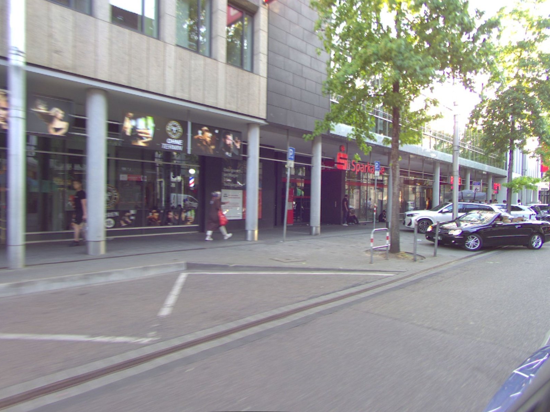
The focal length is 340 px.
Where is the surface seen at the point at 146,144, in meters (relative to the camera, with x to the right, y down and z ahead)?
(-3.40, -1.57, 8.80)

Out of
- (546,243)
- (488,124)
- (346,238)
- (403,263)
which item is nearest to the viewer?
(403,263)

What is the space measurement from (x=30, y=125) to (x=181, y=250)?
436 cm

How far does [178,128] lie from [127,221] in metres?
4.14

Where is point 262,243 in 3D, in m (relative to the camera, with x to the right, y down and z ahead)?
(-0.40, 1.14, 10.73)

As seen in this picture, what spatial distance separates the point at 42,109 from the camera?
7043 mm

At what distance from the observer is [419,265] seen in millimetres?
8813

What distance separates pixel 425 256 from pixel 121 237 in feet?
31.0

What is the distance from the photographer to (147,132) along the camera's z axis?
879cm

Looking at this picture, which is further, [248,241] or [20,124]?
[248,241]

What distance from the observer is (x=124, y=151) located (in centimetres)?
1553

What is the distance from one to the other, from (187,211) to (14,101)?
7627 mm

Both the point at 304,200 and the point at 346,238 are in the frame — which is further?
the point at 304,200

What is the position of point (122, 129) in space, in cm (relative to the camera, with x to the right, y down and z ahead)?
(-382, -185, 831)

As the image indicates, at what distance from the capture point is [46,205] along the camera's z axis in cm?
1185

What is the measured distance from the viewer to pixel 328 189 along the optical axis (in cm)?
2114

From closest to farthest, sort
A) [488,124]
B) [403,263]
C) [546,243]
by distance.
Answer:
[403,263] → [546,243] → [488,124]

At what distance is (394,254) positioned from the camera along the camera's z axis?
10.2 m

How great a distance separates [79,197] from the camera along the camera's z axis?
9037 mm

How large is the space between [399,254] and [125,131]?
26.9 ft

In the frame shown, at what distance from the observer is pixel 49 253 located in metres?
7.58

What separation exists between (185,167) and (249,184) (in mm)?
4214

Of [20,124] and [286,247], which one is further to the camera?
[286,247]
